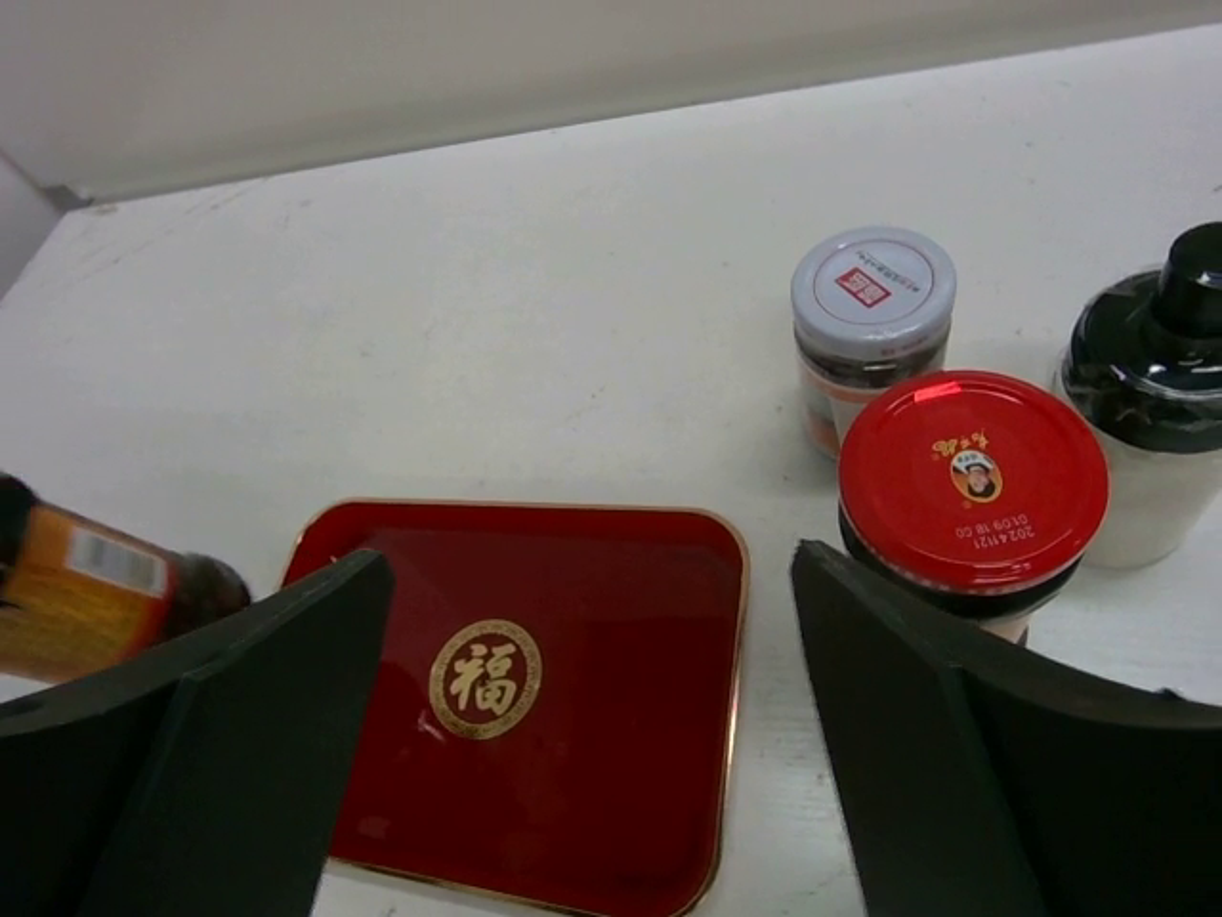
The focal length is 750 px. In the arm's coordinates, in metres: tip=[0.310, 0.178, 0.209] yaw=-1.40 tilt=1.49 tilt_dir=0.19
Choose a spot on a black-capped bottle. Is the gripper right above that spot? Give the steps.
Black-capped bottle: pixel (90, 593)
Where the gripper would land: (735, 771)
Offset right in the picture ≈ -0.182 m
Offset up in the picture ≈ 0.035 m
Picture right, in the arm's axes = (cos(yaw), sin(yaw)) = (cos(-1.40), sin(-1.40)) = (0.170, -0.985)
Picture up, in the arm's axes = (-sin(yaw), cos(yaw)) = (0.985, 0.170)
Move = offset right * picture right + offset up * picture up = -0.182 * (0.170, -0.985) + 0.035 * (0.985, 0.170) = (0.004, 0.185) m
Goal = tip + move = (0.310, 0.178) + (0.004, 0.185) = (0.314, 0.363) m
Distance to move = sqrt(0.004^2 + 0.185^2) = 0.185 m
Lined up (within 0.02 m)? 0.185 >= 0.02, so no
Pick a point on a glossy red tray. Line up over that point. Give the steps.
Glossy red tray: pixel (541, 765)
Where the gripper would land: (735, 771)
Offset right in the picture ≈ -0.083 m
Offset up in the picture ≈ 0.009 m
Picture right, in the arm's axes = (cos(yaw), sin(yaw)) = (cos(-1.40), sin(-1.40)) = (0.170, -0.985)
Picture up, in the arm's axes = (-sin(yaw), cos(yaw)) = (0.985, 0.170)
Move = offset right * picture right + offset up * picture up = -0.083 * (0.170, -0.985) + 0.009 * (0.985, 0.170) = (-0.005, 0.083) m
Goal = tip + move = (0.310, 0.178) + (-0.005, 0.083) = (0.305, 0.261) m
Distance to move = sqrt((-0.005)^2 + 0.083^2) = 0.083 m
Lined up to begin with (within 0.02 m)? 0.083 >= 0.02, so no
